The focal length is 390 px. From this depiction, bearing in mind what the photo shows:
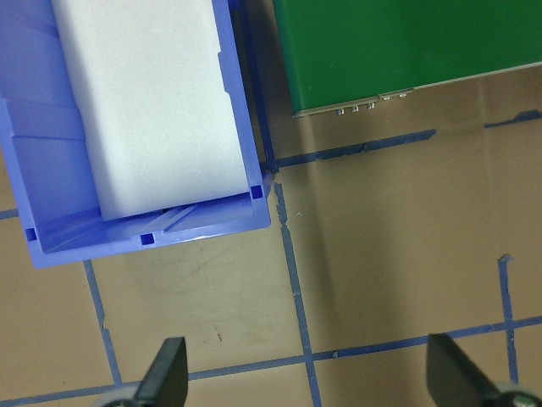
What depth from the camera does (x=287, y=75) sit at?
369mm

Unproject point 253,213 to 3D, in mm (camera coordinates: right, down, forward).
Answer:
(-17, 8, 317)

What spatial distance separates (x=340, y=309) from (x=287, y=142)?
206 millimetres

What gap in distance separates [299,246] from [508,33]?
0.291 metres

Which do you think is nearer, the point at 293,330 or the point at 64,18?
the point at 64,18

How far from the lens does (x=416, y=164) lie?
0.437 m

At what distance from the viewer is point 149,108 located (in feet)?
1.336

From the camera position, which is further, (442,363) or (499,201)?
(499,201)

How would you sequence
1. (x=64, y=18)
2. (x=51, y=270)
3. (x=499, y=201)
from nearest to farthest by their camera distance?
(x=64, y=18) → (x=499, y=201) → (x=51, y=270)

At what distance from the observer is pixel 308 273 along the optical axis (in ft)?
1.518

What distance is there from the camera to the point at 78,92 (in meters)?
0.407

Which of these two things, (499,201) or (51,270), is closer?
(499,201)

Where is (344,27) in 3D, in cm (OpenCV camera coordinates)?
(6.3, -15.9, 35.3)

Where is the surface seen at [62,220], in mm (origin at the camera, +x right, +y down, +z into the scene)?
(-194, 15, 358)

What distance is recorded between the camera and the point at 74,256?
32.7 cm

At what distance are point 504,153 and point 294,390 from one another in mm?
371

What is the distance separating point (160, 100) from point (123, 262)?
199 millimetres

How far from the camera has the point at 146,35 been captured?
39.7 centimetres

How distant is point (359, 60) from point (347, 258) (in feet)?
0.717

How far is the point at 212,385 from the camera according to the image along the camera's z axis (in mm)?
491

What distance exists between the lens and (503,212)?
0.441 meters

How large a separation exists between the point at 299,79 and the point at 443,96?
172 millimetres

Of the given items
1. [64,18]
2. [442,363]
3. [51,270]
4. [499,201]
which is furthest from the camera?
[51,270]
